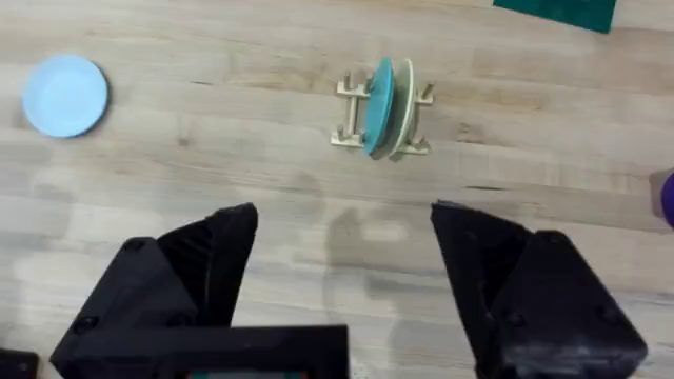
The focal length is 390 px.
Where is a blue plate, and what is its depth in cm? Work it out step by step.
Position in the image: (66, 88)
Edges: (23, 96), (106, 96)
Span in pixels = 106 − 23 = 83 px
Physical span ≈ 11.8 cm
Depth = focal length × physical span / span in pixels = 390 × 11.8 / 83 = 55.4 cm
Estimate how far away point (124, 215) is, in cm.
51.2
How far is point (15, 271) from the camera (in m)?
0.508
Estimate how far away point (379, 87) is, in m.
0.440
